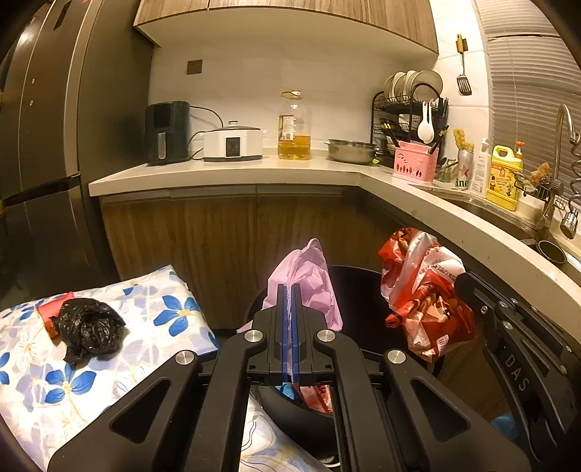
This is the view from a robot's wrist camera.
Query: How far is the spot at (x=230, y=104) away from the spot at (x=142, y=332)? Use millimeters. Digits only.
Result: 1155
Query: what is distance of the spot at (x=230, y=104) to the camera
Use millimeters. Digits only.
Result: 1031
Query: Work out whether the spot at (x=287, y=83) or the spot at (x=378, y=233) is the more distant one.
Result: spot at (x=287, y=83)
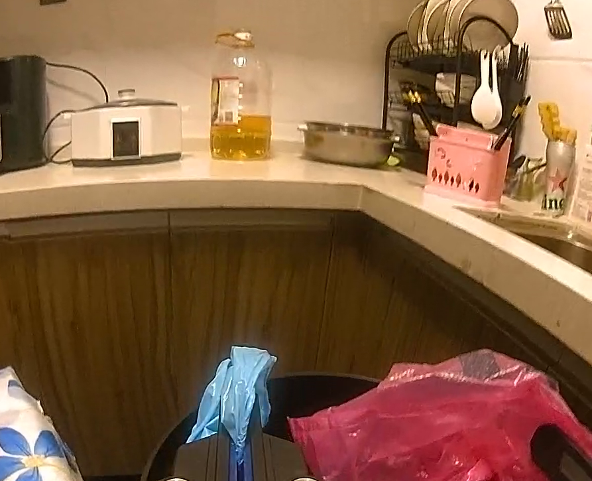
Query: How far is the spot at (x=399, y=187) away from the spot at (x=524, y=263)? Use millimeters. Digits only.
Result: 435
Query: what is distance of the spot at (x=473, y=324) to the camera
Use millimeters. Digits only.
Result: 475
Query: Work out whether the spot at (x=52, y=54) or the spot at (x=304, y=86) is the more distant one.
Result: spot at (x=304, y=86)
